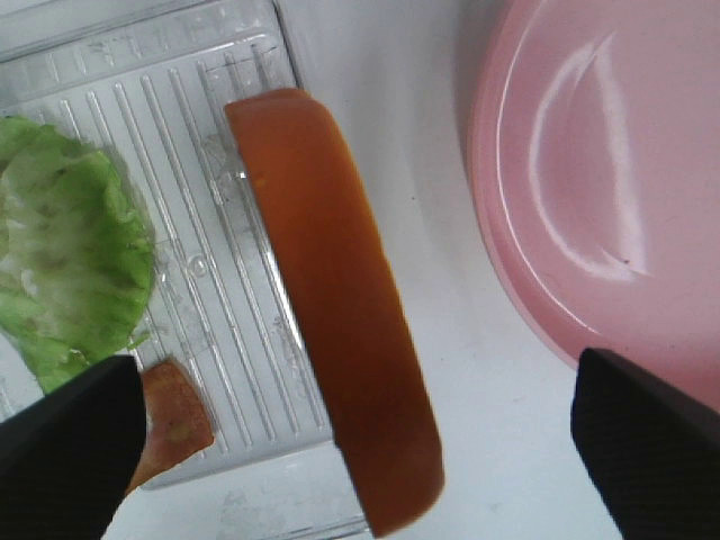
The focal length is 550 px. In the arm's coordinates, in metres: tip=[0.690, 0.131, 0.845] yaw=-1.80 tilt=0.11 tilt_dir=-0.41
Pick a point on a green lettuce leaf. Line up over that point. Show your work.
Green lettuce leaf: at (68, 281)
Spot straight below the gripper: (357, 391)
Offset right in the picture ~ -0.109 m
Offset up in the picture ~ -0.011 m (measured in the arm's xy plane; from this camera angle, the point appears above the landing spot)
Picture right, in the arm's axes = (cos(yaw), sin(yaw)) = (cos(-1.80), sin(-1.80)) = (-0.227, -0.974)
Picture up, in the arm's axes = (-sin(yaw), cos(yaw)) = (0.974, -0.227)
Move = offset right * picture right + offset up * picture up = -0.109 * (-0.227, -0.974) + (-0.011) * (0.974, -0.227) = (0.014, 0.109) m
Goal = tip + move = (0.690, 0.131) + (0.014, 0.109) = (0.704, 0.240) m
Distance to move = sqrt(0.014**2 + 0.109**2) = 0.110 m
Lined up before moving (within 0.02 m)? 0.110 >= 0.02, so no
